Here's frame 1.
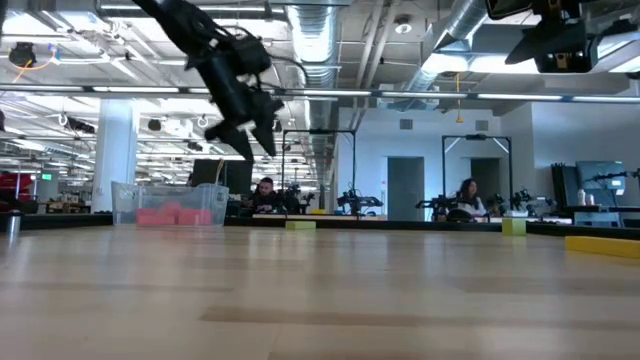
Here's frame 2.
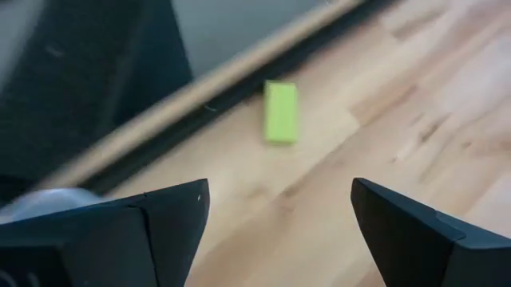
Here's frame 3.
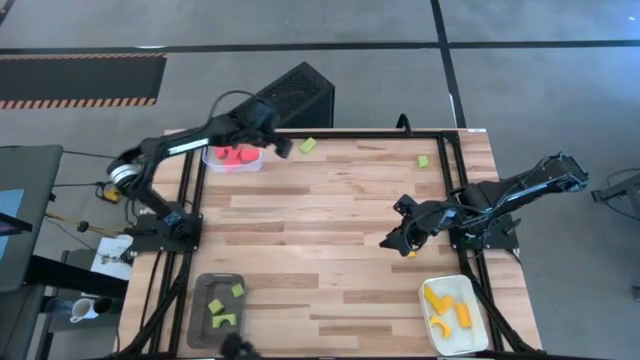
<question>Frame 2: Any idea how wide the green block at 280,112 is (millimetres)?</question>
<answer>about 34 millimeters</answer>
